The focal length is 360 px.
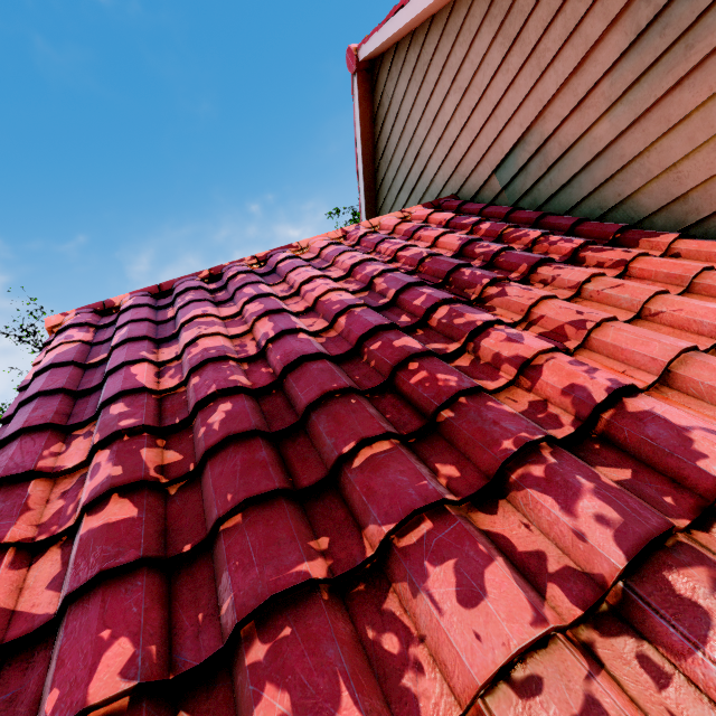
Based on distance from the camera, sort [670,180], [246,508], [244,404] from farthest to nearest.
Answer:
[670,180] > [244,404] > [246,508]

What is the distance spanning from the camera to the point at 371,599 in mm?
1216

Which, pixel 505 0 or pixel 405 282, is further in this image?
pixel 505 0

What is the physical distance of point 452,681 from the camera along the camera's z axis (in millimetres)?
978

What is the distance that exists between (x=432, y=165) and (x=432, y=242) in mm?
2344

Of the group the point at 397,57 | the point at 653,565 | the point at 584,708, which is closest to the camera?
the point at 584,708

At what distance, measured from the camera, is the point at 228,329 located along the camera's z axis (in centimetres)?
299

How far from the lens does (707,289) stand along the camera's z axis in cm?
232

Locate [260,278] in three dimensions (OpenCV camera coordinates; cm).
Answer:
(-106, -86, 387)

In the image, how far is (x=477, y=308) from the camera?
2674 mm

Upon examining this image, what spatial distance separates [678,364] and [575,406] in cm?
61

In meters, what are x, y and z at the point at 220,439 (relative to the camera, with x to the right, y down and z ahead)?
(-0.69, 0.41, 1.80)

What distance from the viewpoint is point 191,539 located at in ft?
4.84

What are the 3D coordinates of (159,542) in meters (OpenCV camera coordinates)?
(-0.81, 0.75, 1.46)

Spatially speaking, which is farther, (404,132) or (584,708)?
(404,132)

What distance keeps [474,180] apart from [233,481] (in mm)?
4873

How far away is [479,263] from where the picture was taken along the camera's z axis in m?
3.27

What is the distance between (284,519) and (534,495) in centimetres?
96

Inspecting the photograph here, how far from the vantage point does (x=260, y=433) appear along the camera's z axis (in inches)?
73.6

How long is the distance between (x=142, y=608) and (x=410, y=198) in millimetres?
6476

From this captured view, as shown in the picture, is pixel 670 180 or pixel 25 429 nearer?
pixel 25 429

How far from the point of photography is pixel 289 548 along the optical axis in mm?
1304

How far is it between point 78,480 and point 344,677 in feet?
5.56
